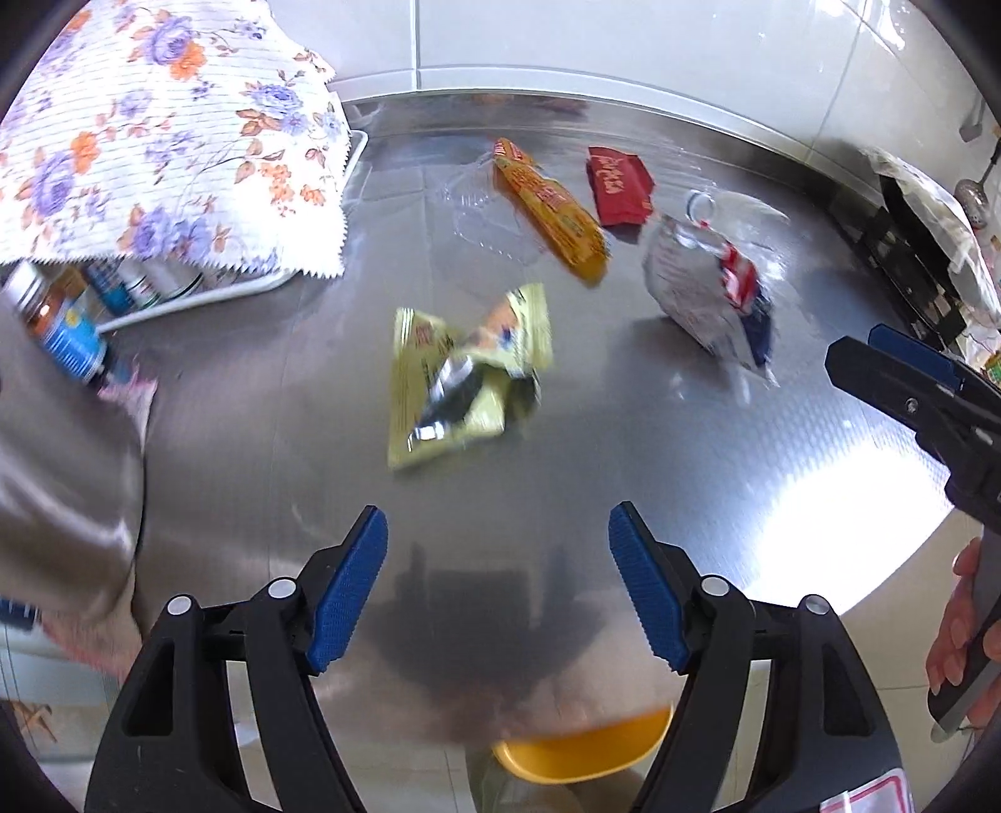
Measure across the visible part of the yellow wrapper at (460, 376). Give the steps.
Actual span ≈ 7.2 cm
Opposite edges: (391, 390), (550, 360)
Span in pixels = √((550 - 391)² + (390 - 360)²) = 162 px
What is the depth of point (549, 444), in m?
0.179
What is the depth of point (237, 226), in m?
0.172
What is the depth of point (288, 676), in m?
0.047
